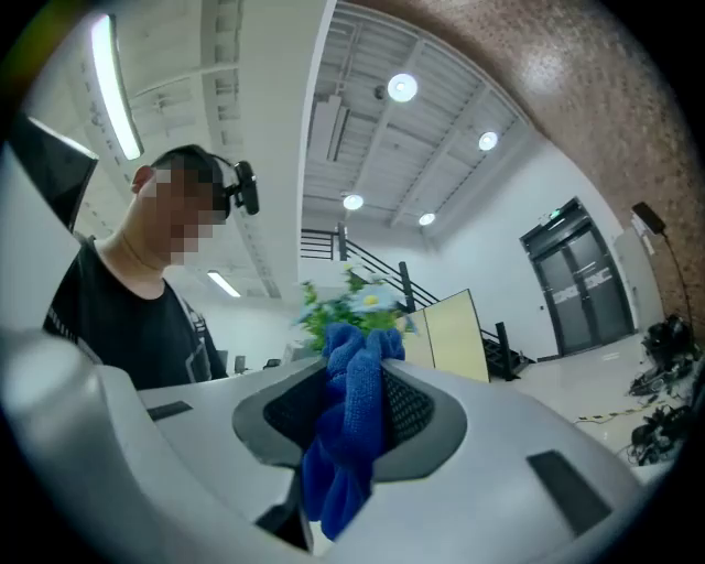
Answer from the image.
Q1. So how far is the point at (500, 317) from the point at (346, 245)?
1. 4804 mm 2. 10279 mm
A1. 1.

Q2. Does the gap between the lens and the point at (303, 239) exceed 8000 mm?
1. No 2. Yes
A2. 1.

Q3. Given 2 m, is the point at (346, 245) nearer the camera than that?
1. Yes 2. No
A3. 2.

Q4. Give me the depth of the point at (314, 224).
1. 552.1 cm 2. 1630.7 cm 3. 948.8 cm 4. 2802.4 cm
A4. 1.

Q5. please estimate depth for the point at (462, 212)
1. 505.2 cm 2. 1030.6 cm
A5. 1.

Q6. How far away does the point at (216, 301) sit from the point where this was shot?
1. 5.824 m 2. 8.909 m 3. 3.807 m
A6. 3.

